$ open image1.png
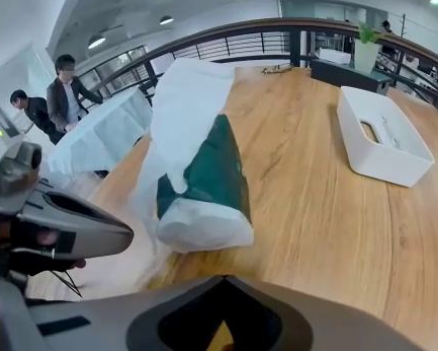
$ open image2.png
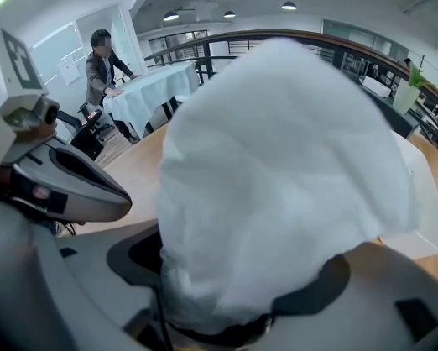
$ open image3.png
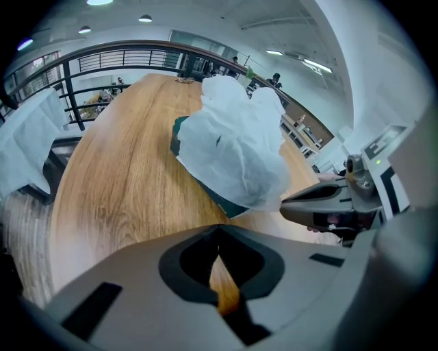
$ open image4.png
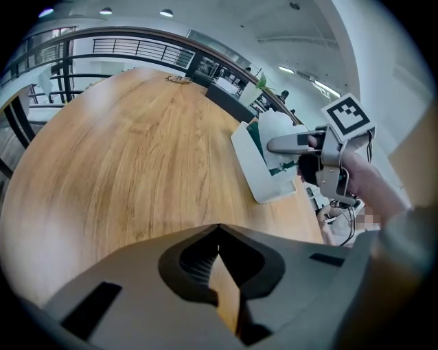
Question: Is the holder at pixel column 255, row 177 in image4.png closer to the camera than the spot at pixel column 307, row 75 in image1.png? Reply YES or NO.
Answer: YES

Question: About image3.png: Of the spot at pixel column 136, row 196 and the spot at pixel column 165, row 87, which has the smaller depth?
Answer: spot at pixel column 136, row 196

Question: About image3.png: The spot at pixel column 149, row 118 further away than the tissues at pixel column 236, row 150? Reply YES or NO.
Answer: YES

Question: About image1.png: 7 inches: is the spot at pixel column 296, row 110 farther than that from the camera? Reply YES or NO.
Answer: YES

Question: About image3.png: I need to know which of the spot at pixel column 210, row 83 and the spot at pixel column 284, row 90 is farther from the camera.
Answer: spot at pixel column 284, row 90

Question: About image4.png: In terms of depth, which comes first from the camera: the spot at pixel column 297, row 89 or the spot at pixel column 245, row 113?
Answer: spot at pixel column 245, row 113

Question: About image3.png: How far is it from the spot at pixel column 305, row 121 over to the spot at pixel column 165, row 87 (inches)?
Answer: 206

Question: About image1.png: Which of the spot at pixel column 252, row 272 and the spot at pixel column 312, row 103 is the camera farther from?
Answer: spot at pixel column 312, row 103

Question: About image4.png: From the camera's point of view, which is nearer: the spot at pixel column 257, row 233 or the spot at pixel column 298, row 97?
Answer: spot at pixel column 257, row 233

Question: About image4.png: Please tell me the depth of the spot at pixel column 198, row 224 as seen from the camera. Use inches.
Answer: 5

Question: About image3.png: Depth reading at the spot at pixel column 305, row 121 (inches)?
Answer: 131

